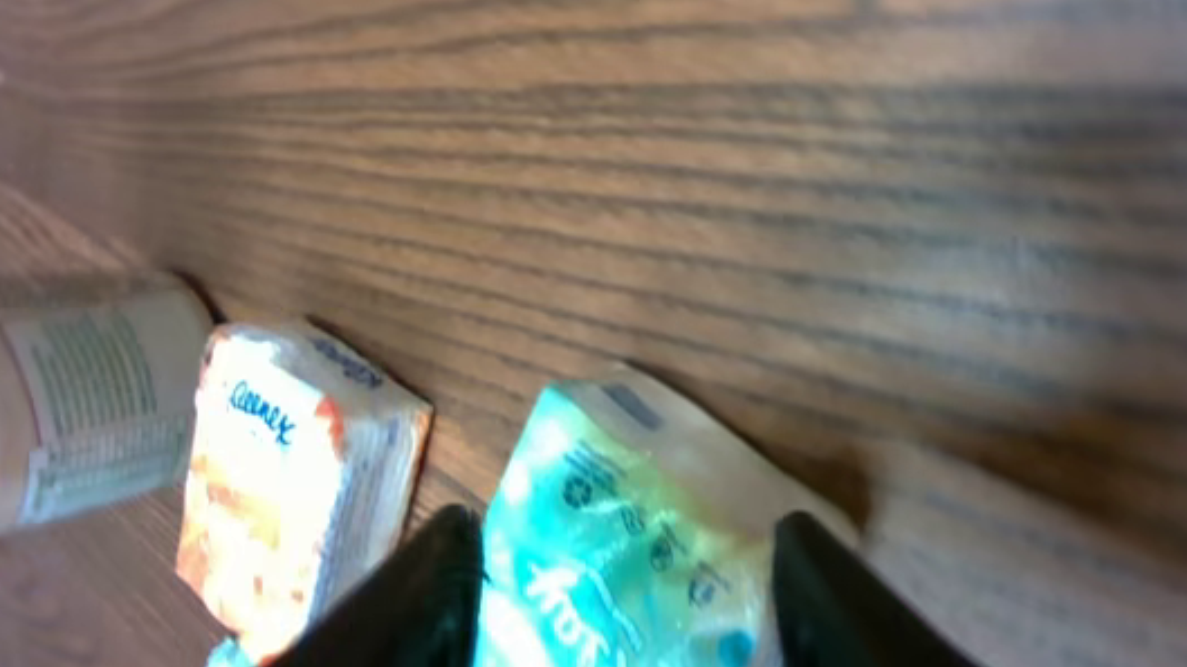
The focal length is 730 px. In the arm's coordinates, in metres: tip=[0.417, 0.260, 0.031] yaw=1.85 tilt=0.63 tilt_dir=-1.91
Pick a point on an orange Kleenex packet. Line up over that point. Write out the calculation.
Orange Kleenex packet: pixel (313, 427)
Where the gripper would land: (683, 507)
Error right in the picture ≈ -0.088 m
Error up in the picture ≈ -0.002 m
Picture right, in the arm's axes = (cos(yaw), sin(yaw)) = (cos(1.85), sin(1.85)) = (-0.276, 0.961)
Picture up, in the arm's axes = (-sin(yaw), cos(yaw)) = (-0.961, -0.276)
Move = error right * picture right + error up * picture up = -0.088 * (-0.276, 0.961) + (-0.002) * (-0.961, -0.276) = (0.026, -0.084) m
Goal = tip + move = (0.417, 0.260) + (0.026, -0.084) = (0.443, 0.176) m
Length of the move = sqrt(0.026^2 + (-0.084)^2) = 0.088 m
Lined up before moving (within 0.02 m)? 0.088 >= 0.02, so no
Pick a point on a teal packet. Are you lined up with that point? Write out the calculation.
Teal packet: pixel (642, 504)
Where the gripper would land: (683, 507)
Error right in the picture ≈ -0.005 m
Error up in the picture ≈ 0.000 m
Picture right, in the arm's axes = (cos(yaw), sin(yaw)) = (cos(1.85), sin(1.85)) = (-0.276, 0.961)
Picture up, in the arm's axes = (-sin(yaw), cos(yaw)) = (-0.961, -0.276)
Move = error right * picture right + error up * picture up = -0.005 * (-0.276, 0.961) + 0.000 * (-0.961, -0.276) = (0.001, -0.005) m
Goal = tip + move = (0.417, 0.260) + (0.001, -0.005) = (0.418, 0.255) m
Length of the move = sqrt(0.001^2 + (-0.005)^2) = 0.005 m
Lined up (within 0.02 m)? 0.005 < 0.02, so yes
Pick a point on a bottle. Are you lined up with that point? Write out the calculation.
Bottle: pixel (59, 351)
Where the gripper would land: (683, 507)
Error right in the picture ≈ -0.166 m
Error up in the picture ≈ 0.009 m
Picture right, in the arm's axes = (cos(yaw), sin(yaw)) = (cos(1.85), sin(1.85)) = (-0.276, 0.961)
Picture up, in the arm's axes = (-sin(yaw), cos(yaw)) = (-0.961, -0.276)
Move = error right * picture right + error up * picture up = -0.166 * (-0.276, 0.961) + 0.009 * (-0.961, -0.276) = (0.037, -0.162) m
Goal = tip + move = (0.417, 0.260) + (0.037, -0.162) = (0.454, 0.098) m
Length of the move = sqrt(0.037^2 + (-0.162)^2) = 0.166 m
Lined up (within 0.02 m)? 0.166 >= 0.02, so no
